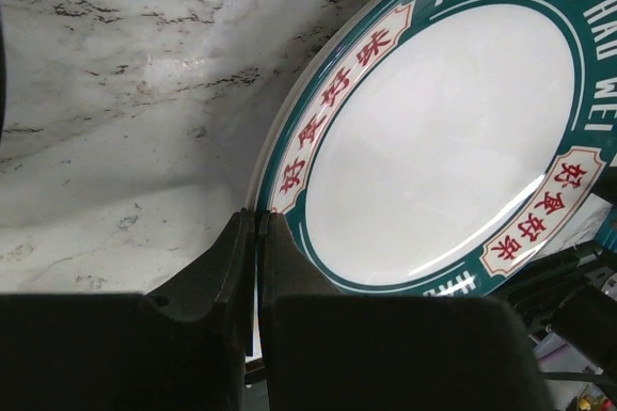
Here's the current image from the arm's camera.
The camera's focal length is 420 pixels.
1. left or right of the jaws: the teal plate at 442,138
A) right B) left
A
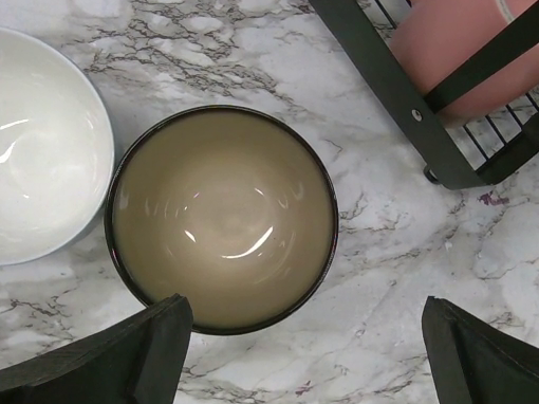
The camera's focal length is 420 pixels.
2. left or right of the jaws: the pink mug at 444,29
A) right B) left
A
